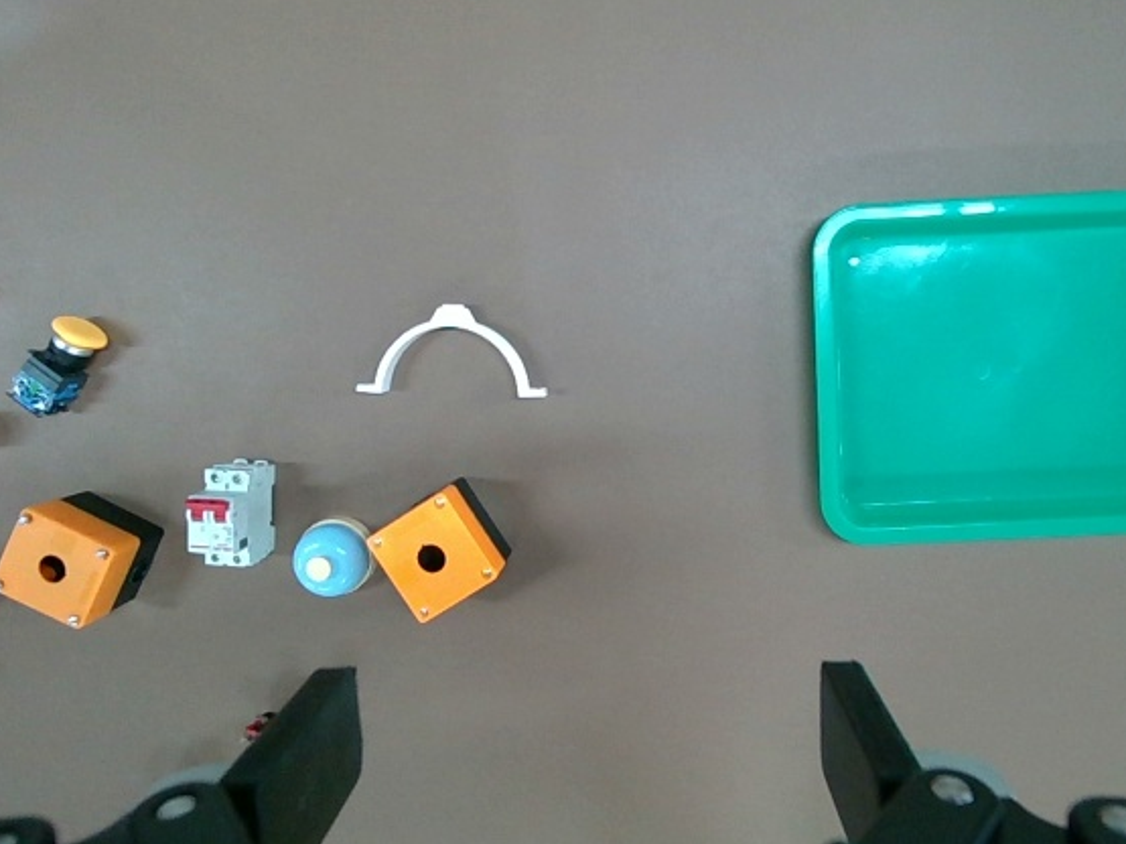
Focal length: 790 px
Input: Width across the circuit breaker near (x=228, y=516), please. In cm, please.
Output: Approx. 6.5 centimetres
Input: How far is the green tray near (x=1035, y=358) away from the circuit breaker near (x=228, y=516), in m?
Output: Approx. 0.640 metres
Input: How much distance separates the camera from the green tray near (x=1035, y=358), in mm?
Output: Approx. 627 millimetres
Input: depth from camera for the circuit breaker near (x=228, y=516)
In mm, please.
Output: Approx. 588 millimetres
